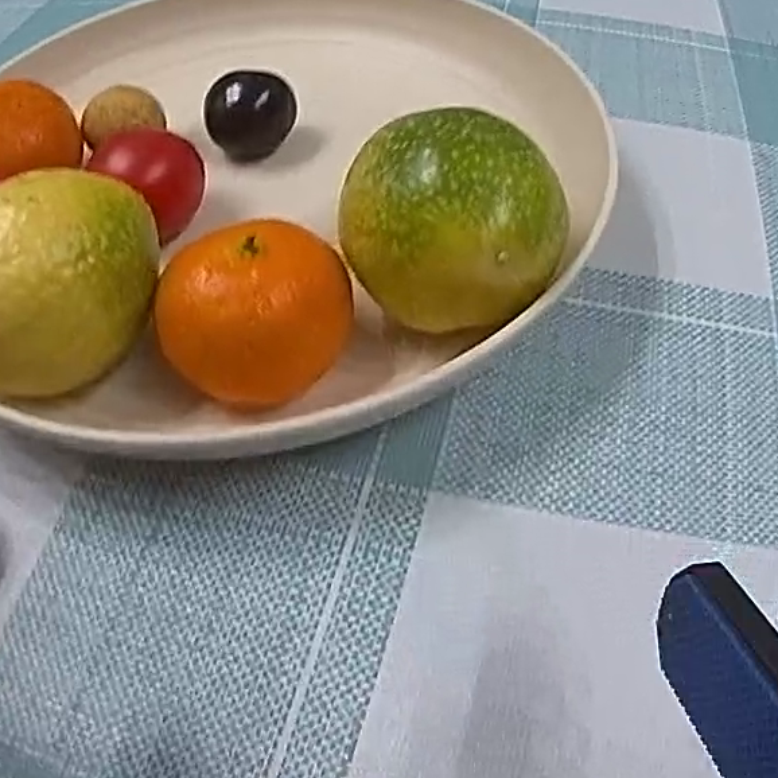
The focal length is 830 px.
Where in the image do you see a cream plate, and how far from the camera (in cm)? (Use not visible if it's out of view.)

(350, 34), 27 cm

